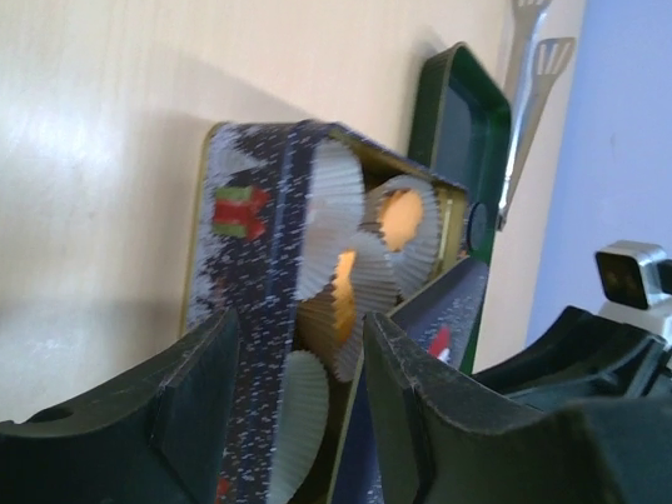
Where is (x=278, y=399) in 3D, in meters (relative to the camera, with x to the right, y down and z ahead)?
(-0.018, 0.046, 0.149)

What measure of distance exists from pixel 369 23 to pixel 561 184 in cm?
65.2

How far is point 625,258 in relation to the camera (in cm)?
33.2

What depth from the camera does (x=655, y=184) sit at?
2.514 feet

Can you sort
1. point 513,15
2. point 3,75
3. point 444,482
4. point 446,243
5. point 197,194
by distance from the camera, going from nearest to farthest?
point 444,482 → point 3,75 → point 197,194 → point 446,243 → point 513,15

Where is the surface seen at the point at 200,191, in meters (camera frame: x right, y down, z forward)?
(-0.047, -0.021, 0.170)

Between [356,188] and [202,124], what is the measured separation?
0.068m

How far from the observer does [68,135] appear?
0.149m

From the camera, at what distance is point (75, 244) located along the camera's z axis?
15.5 centimetres

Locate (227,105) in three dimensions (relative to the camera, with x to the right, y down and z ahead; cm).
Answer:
(-4.5, -6.0, 20.3)

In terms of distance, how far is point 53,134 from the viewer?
145mm

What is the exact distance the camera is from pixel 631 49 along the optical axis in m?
0.805

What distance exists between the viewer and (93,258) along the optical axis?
0.160 metres

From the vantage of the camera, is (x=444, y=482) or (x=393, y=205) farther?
(x=393, y=205)

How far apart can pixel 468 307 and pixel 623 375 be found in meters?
0.125

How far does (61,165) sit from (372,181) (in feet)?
0.488

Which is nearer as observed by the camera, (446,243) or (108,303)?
(108,303)

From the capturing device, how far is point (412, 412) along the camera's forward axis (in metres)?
0.077

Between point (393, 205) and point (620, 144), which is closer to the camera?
point (393, 205)

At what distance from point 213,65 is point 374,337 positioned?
0.435 feet

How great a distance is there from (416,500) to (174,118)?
0.156 m

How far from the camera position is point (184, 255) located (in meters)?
0.192

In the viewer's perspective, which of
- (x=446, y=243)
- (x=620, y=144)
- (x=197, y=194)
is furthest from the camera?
(x=620, y=144)
